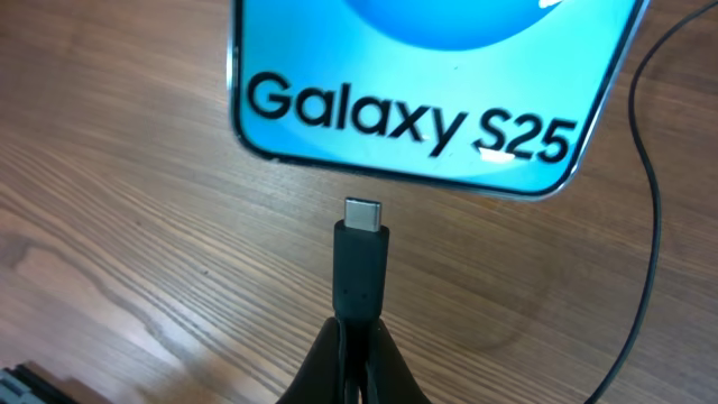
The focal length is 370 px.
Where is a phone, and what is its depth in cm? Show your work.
Pixel: (430, 91)
Endpoints: (231, 99), (605, 99)
Size in the image = 605 - 231 = 374 px
Real size ≈ 6.9 cm
Depth = focal length × real size / size in the image = 370 × 6.9 / 374 = 6.8 cm
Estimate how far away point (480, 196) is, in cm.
34.5
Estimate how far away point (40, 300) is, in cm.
42.4
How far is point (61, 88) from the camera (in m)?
0.475
